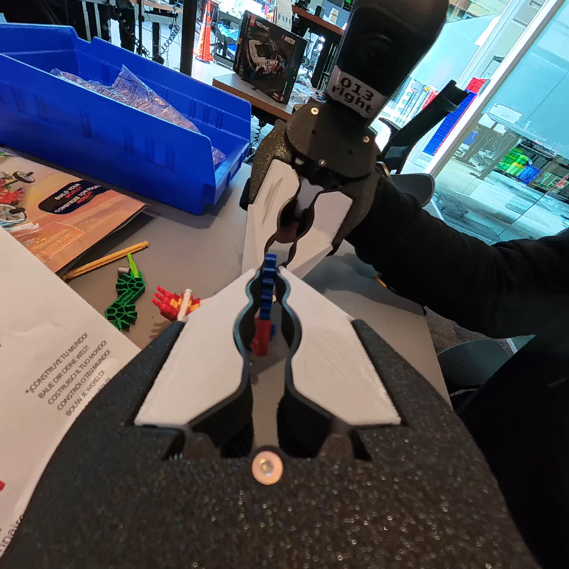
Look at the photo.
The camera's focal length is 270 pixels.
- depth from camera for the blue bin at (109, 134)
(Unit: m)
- 0.292 m
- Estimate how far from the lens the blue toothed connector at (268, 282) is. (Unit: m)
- 0.135 m
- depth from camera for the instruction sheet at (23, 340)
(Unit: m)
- 0.084 m
